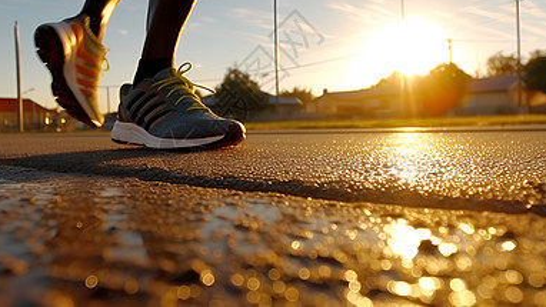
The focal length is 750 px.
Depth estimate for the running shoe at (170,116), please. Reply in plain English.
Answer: Looking through the camera, the running shoe at (170,116) is about 152.0 cm away.
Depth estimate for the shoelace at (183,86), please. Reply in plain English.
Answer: Looking through the camera, the shoelace at (183,86) is about 157.5 cm away.
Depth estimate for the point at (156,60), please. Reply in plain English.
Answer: Looking through the camera, the point at (156,60) is about 157.7 cm away.
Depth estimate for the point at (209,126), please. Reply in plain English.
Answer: Looking through the camera, the point at (209,126) is about 147.3 cm away.
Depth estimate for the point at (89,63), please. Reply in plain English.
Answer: Looking through the camera, the point at (89,63) is about 167.5 cm away.
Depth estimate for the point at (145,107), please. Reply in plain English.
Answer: Looking through the camera, the point at (145,107) is about 157.9 cm away.
